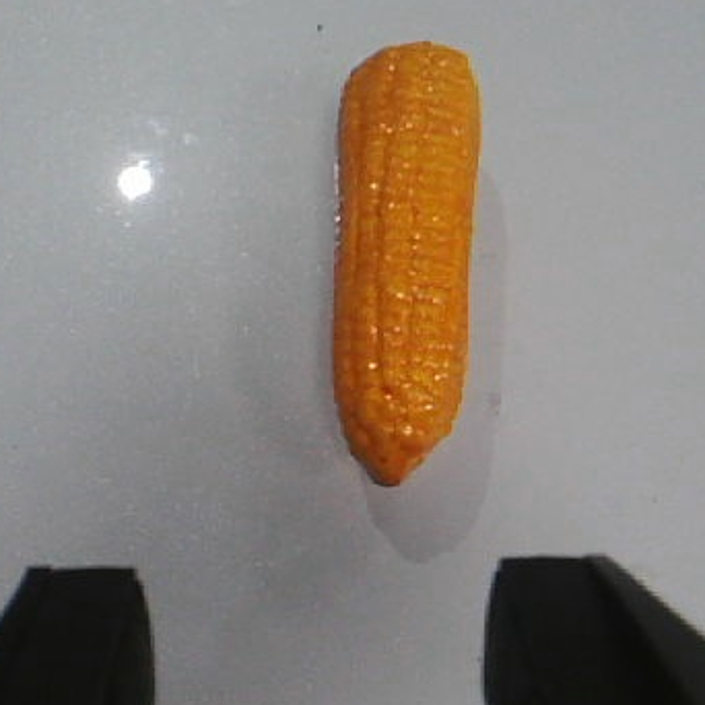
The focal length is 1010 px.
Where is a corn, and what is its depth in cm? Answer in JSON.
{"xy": [409, 130], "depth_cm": 29.2}
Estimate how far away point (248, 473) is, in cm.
30.6
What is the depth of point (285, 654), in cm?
28.7
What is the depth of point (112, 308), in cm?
32.7
